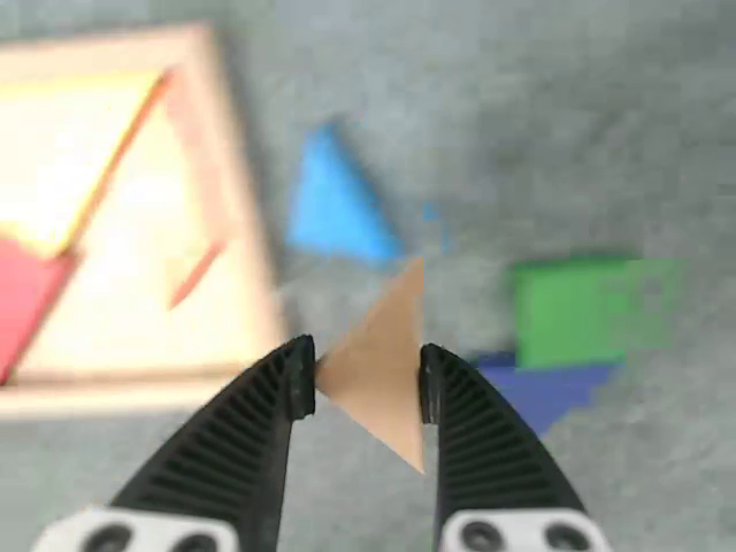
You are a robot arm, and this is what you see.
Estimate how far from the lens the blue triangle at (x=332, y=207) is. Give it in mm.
149mm
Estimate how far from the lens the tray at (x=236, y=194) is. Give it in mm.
150mm
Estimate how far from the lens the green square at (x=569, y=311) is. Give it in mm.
163mm
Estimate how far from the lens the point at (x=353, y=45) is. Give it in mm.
138mm
